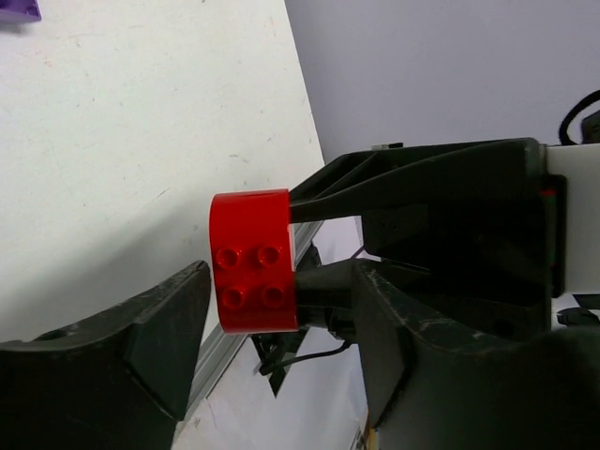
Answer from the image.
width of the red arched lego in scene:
0.03 m.
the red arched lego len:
0.06 m.
